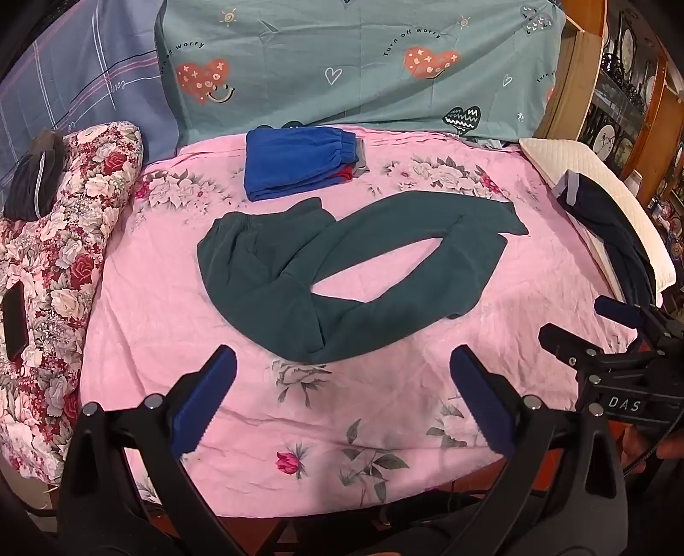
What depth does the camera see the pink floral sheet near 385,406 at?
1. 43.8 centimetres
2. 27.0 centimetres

2

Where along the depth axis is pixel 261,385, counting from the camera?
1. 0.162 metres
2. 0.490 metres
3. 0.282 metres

3

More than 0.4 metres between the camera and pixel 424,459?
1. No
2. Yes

1

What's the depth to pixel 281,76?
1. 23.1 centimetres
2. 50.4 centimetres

2

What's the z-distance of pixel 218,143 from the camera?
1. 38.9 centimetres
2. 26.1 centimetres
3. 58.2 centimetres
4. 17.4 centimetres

3

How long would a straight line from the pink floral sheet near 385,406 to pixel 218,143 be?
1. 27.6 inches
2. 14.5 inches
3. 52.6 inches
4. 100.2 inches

1

